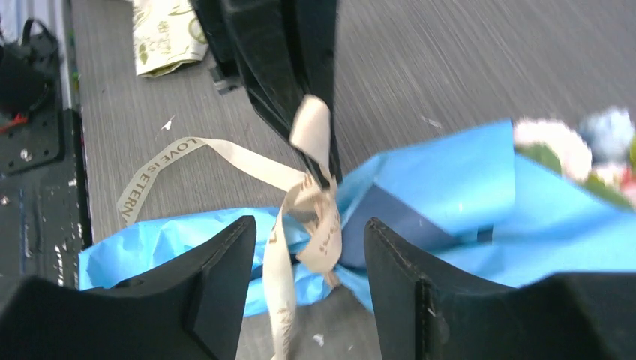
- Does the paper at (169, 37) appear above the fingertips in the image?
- Yes.
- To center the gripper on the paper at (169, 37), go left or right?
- Left.
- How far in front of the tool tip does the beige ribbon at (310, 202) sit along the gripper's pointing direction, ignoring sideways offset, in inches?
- 2.2 inches.
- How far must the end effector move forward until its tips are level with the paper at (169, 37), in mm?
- 296 millimeters.
